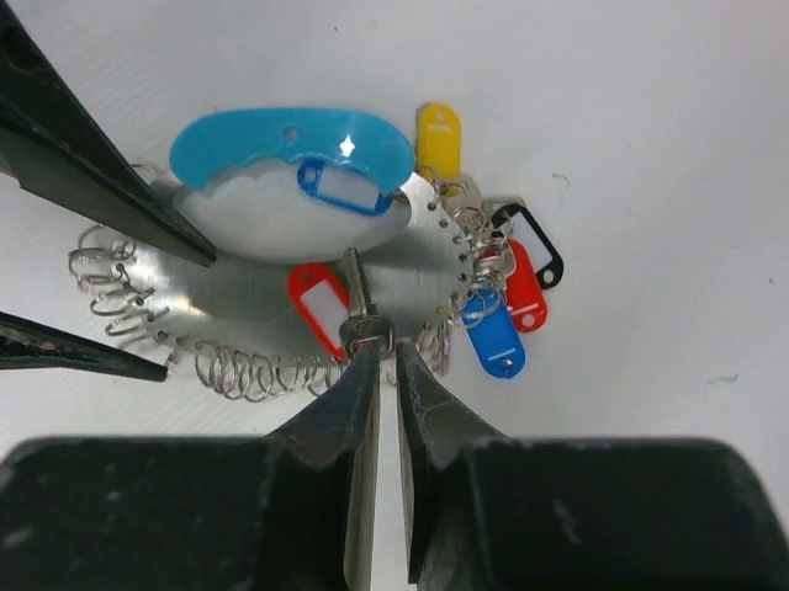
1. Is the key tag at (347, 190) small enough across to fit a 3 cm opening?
yes
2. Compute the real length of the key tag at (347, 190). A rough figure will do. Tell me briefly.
Around 5 cm, longest side.
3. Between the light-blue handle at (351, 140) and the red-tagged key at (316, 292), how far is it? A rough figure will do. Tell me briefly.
7 cm
